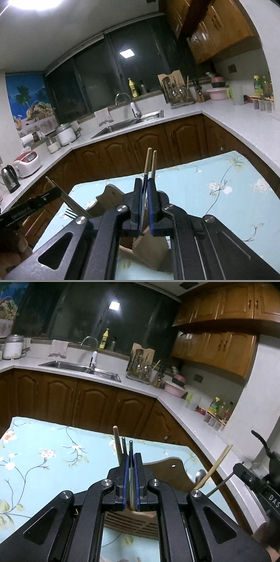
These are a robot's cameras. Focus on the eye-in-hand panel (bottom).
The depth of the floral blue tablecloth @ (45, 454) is 11.5 inches.
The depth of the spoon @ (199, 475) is 8.6 inches.
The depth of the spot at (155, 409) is 48.0 inches.
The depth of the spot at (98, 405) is 44.9 inches.
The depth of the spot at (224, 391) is 43.4 inches.
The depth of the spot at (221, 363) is 33.4 inches.
